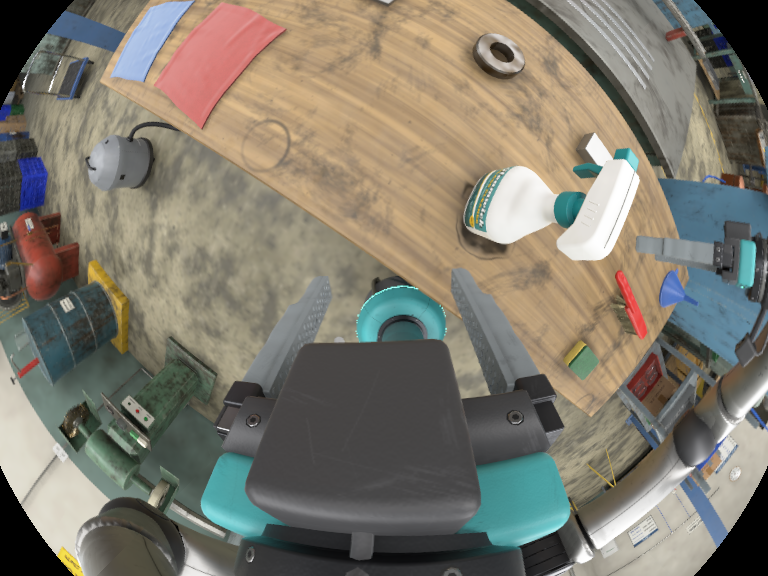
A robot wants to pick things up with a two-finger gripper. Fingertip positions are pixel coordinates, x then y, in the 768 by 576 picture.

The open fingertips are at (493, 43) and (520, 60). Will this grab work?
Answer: No

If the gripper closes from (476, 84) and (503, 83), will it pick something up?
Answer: No

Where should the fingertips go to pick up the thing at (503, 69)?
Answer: [[472, 71], [495, 54]]

